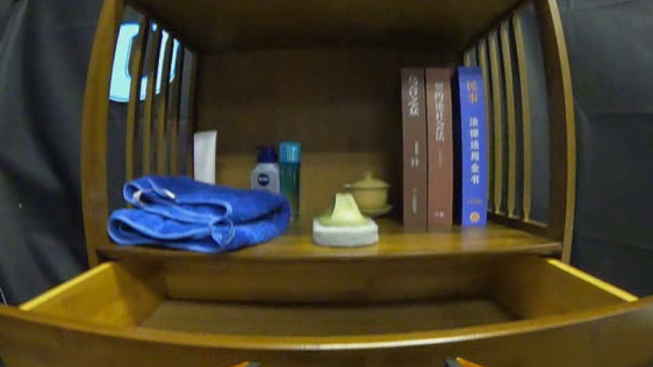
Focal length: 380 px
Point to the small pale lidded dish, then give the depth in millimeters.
(367, 194), 619 mm
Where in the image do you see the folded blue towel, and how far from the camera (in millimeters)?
(196, 213), 400 mm
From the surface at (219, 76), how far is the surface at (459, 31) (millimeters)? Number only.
462
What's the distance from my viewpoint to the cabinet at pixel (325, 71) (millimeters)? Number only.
710
